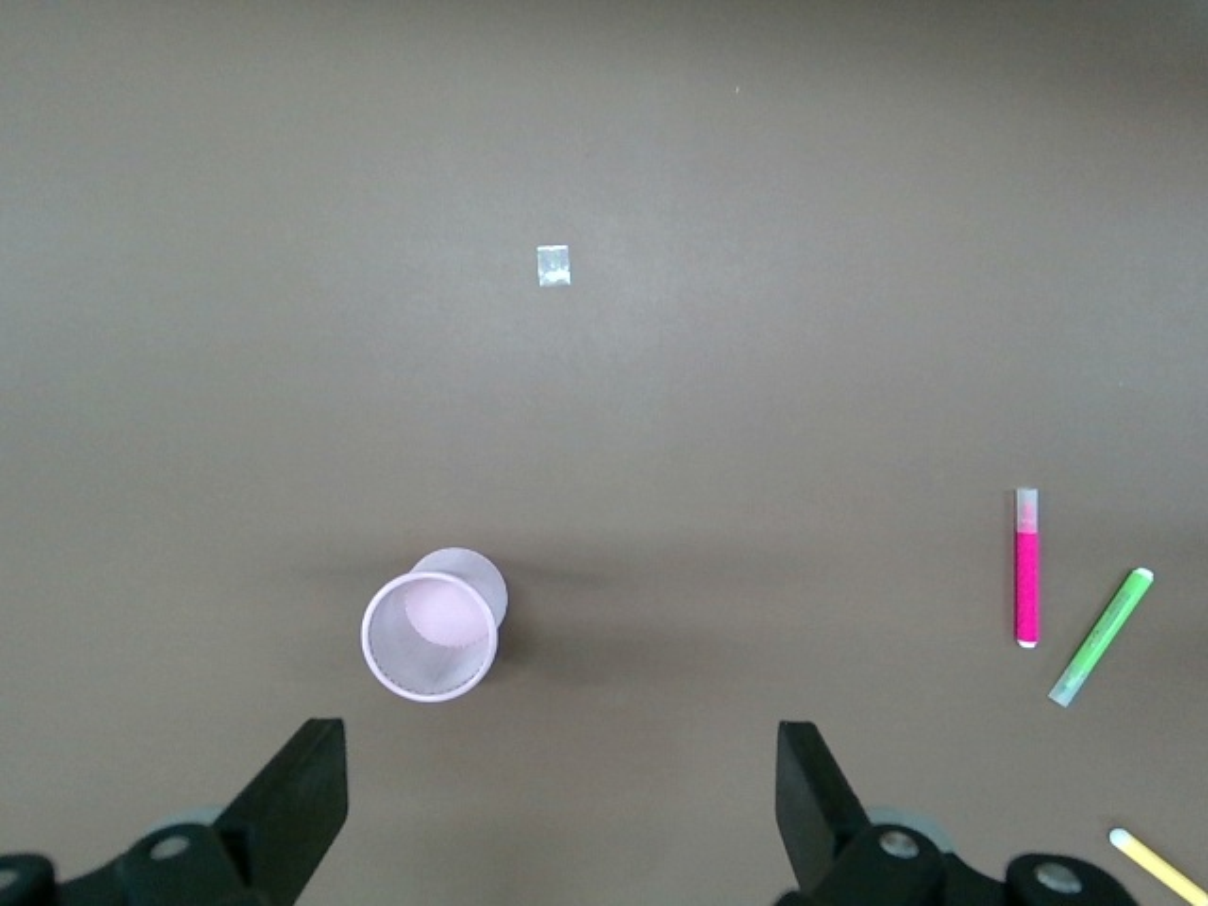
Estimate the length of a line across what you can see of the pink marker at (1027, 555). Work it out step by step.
Actual span ~ 13.0 cm
Opposite edges: (1027, 487), (1027, 646)
Apparent span = 646 - 487 = 159 px
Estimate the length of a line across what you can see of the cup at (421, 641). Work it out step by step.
Actual span ~ 11.6 cm
Opposite edges: (375, 675), (503, 582)
Apparent span = sqrt((503 - 375)**2 + (675 - 582)**2) = 158 px
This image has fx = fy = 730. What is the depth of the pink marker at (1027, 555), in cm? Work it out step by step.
Distance from the camera = focal length * actual span / apparent span = 730 * 13.0 / 159 = 59.7 cm
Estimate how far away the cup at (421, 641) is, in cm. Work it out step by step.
Distance from the camera = focal length * actual span / apparent span = 730 * 11.6 / 158 = 53.6 cm
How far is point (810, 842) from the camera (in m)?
0.12
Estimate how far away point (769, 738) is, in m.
0.61
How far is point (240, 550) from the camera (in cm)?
58.1
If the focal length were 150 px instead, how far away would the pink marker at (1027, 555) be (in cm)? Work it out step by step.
Distance from the camera = focal length * actual span / apparent span = 150 * 13.0 / 159 = 12.3 cm
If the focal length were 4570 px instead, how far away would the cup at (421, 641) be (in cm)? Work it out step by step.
Distance from the camera = focal length * actual span / apparent span = 4570 * 11.6 / 158 = 335.5 cm
